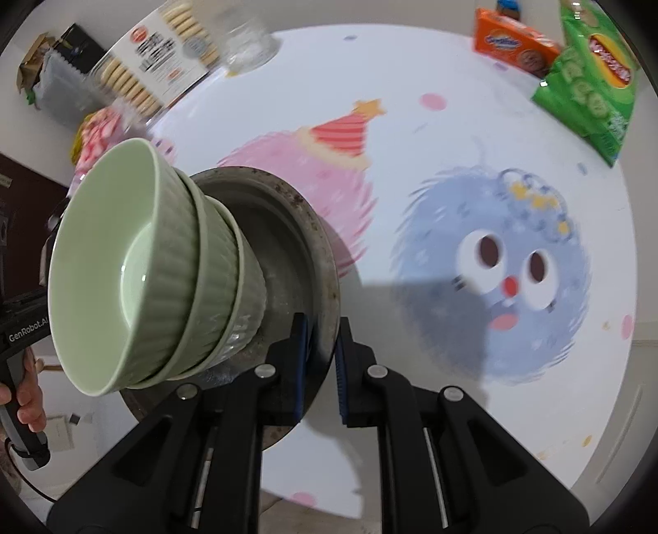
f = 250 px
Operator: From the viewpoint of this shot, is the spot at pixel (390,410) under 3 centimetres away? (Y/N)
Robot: N.
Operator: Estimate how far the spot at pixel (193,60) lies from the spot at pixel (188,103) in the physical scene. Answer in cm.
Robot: 7.2 centimetres.
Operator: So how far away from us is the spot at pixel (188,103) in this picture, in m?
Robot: 0.271 metres.
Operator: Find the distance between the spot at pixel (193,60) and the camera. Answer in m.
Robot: 0.247 metres.
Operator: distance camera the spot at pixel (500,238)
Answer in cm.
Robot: 14.8 centimetres.
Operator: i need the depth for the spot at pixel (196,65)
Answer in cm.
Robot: 25.5 centimetres.
